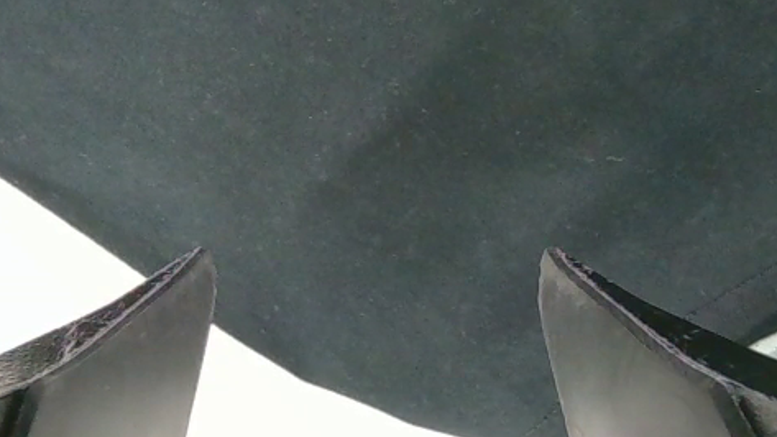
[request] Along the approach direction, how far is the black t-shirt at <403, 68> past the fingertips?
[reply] That'd be 43 mm.
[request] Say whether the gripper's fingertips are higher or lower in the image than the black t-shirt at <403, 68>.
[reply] In the image, the gripper's fingertips appear lower than the black t-shirt at <403, 68>.
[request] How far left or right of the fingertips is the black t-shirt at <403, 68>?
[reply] From here, 7 mm to the right.
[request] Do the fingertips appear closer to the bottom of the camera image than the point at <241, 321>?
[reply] No.
